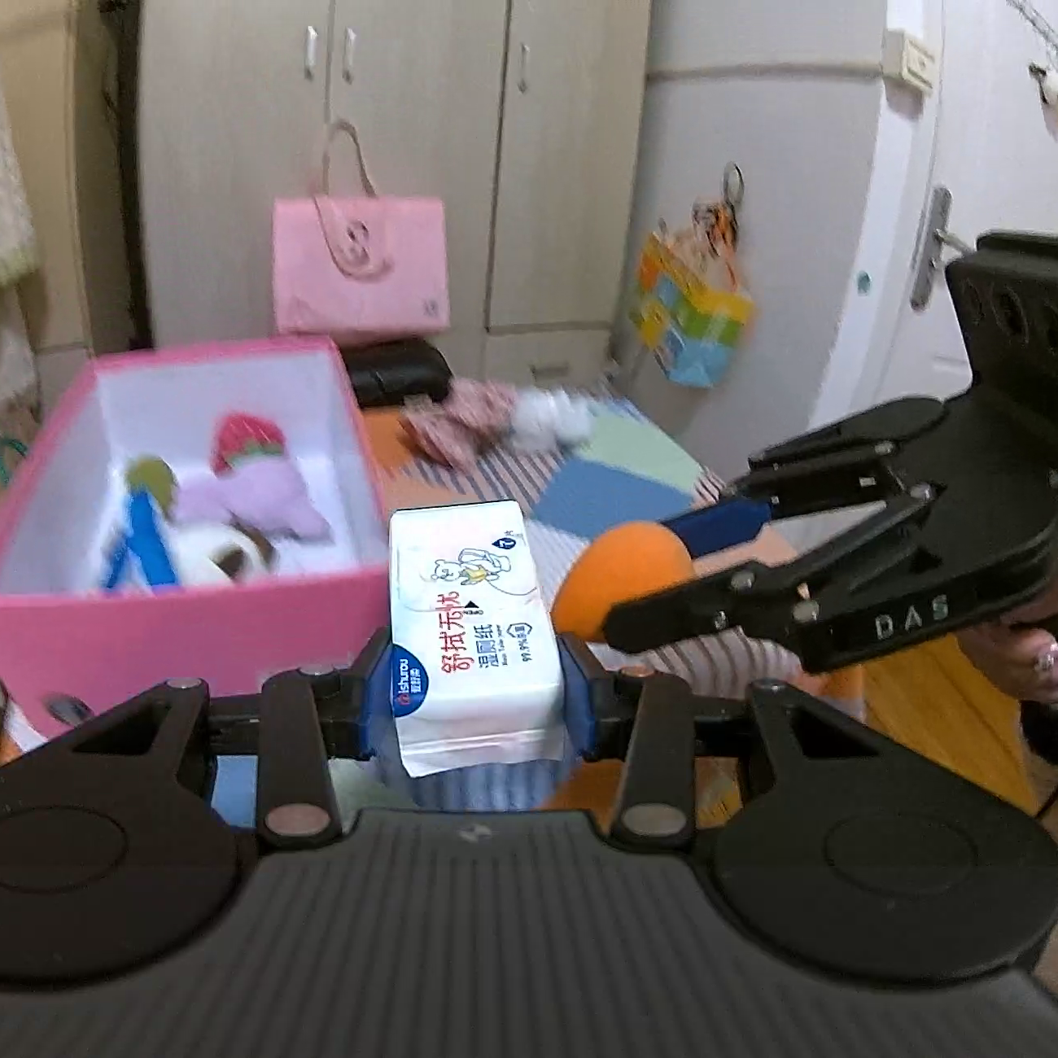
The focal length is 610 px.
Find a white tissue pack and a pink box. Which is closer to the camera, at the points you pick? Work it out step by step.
White tissue pack: pixel (475, 655), depth ≈ 14.6 cm
Pink box: pixel (50, 633), depth ≈ 20.4 cm
Compare the depths: 14.6 < 20.4
Answer: white tissue pack
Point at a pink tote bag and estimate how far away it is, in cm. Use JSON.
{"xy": [358, 266], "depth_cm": 101.1}
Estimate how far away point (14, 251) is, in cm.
78.6
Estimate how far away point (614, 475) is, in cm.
53.5
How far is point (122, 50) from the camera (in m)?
0.877
